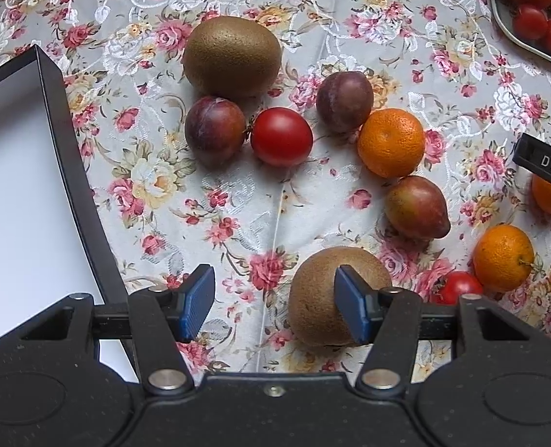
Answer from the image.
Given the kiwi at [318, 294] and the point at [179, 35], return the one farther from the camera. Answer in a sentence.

I'd go with the point at [179, 35].

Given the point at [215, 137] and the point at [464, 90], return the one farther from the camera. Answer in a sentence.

I'd go with the point at [464, 90].

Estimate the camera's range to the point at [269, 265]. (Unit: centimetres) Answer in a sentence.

I'd say 19.8 cm.

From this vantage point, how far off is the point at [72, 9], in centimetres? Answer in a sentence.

I'd estimate 21.3 cm.

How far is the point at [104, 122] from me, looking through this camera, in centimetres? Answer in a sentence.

I'd say 20.5 cm.

